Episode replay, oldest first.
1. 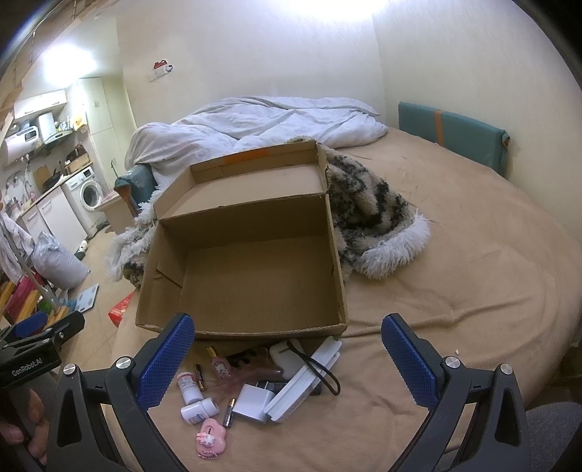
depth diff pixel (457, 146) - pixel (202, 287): 47.4 cm
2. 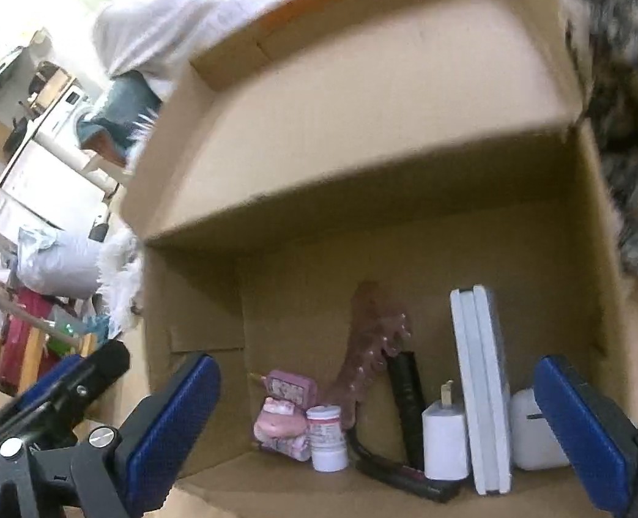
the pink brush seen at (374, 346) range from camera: 25.9 cm
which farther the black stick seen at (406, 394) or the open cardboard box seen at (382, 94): The black stick
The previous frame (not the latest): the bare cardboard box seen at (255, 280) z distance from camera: 37.0 cm
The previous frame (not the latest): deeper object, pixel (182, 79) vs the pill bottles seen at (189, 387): Pixel (182, 79)
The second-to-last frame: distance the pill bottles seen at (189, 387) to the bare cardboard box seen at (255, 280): 20.3 cm
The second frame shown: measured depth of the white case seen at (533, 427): 17.6 cm
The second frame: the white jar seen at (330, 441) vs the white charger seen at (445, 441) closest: The white charger
